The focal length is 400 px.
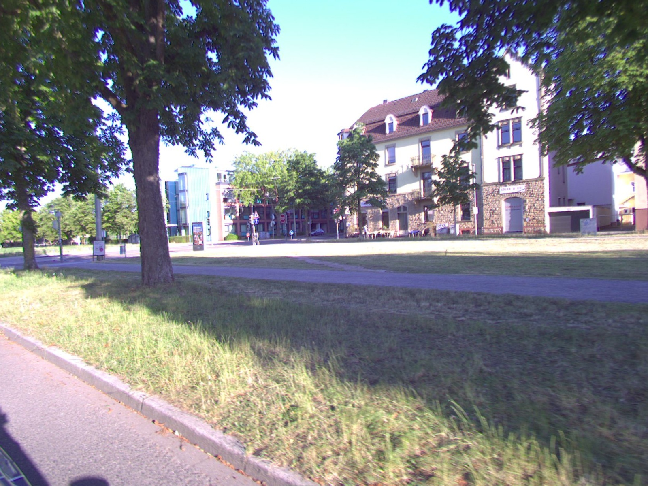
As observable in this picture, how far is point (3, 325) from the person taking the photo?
685 centimetres

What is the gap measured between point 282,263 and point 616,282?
35.7 feet

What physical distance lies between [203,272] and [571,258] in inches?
438

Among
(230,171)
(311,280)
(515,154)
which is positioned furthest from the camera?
(230,171)

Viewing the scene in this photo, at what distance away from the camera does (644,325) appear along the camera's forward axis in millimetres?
4519

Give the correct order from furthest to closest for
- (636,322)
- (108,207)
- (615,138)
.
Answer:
(108,207)
(615,138)
(636,322)

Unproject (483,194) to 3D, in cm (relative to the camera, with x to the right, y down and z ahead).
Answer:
(1603, -478, 4171)

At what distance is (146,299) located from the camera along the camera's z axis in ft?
25.8

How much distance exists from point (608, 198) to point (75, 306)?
5505cm

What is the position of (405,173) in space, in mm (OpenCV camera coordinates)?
(9360, -7819, 47084)

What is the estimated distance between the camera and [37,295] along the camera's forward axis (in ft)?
32.4

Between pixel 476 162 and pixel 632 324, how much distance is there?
40398 mm

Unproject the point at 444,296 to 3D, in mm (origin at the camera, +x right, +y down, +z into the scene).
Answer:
(1946, 847, 6653)

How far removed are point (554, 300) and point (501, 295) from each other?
73 centimetres

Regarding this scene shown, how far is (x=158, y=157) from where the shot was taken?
9.44m

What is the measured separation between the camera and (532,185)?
3886 centimetres

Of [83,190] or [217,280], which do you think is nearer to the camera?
[217,280]

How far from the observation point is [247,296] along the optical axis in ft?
25.8

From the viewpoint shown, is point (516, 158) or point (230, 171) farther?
point (230, 171)

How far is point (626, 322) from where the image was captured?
4754 mm

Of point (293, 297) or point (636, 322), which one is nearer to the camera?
point (636, 322)

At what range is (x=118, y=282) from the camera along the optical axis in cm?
1127

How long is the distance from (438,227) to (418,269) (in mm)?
34658
